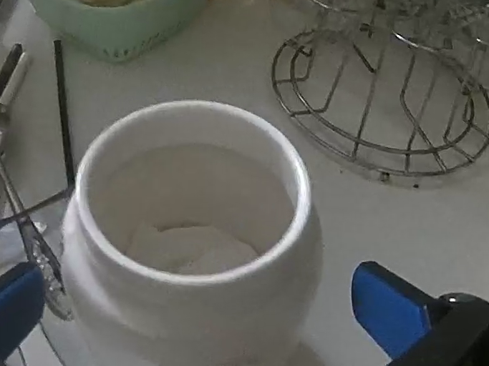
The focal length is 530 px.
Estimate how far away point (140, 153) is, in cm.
15.8
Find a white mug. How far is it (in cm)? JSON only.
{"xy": [188, 314], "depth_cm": 12.8}
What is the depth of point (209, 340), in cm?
13.3
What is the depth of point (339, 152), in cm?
31.9
